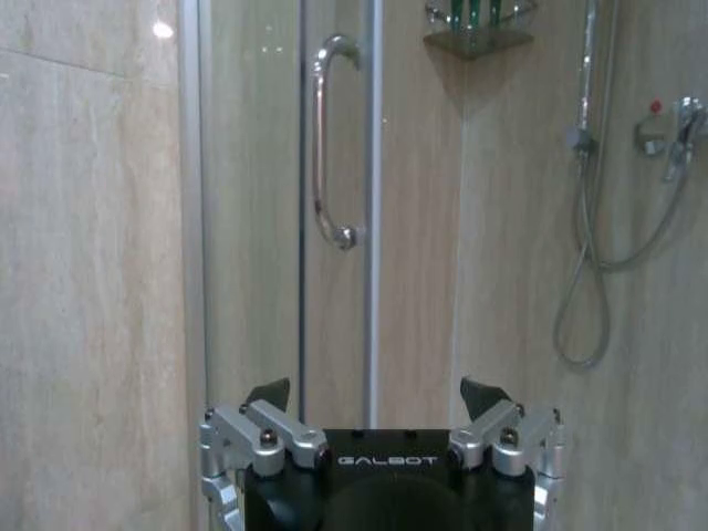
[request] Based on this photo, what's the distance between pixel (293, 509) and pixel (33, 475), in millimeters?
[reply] They're about 689 millimeters apart.
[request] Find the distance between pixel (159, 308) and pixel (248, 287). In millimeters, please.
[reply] Approximately 164 millimeters.
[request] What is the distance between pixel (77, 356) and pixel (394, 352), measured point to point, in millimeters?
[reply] roughly 760 millimeters
